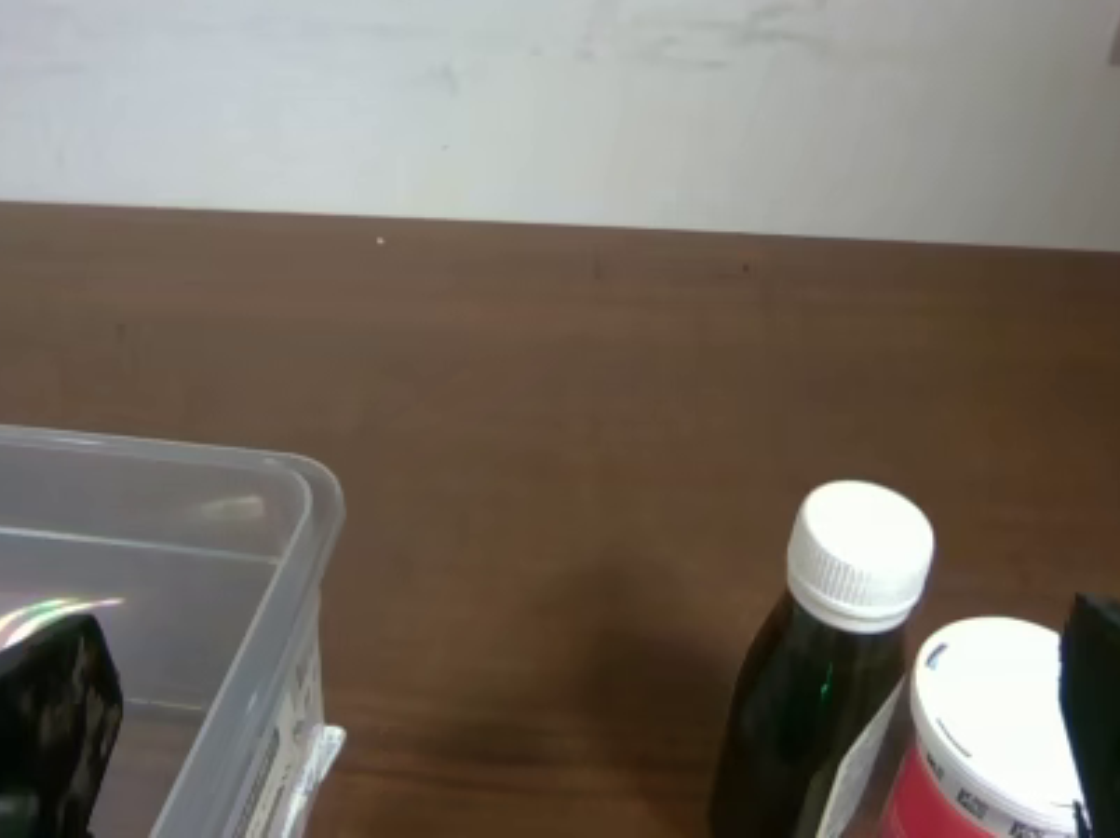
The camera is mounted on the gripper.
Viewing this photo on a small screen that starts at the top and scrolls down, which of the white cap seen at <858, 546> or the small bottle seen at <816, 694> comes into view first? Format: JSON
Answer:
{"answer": "the white cap"}
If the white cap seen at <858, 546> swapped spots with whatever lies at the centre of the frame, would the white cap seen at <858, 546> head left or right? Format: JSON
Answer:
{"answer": "left"}
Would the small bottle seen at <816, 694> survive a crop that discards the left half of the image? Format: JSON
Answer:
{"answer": "yes"}
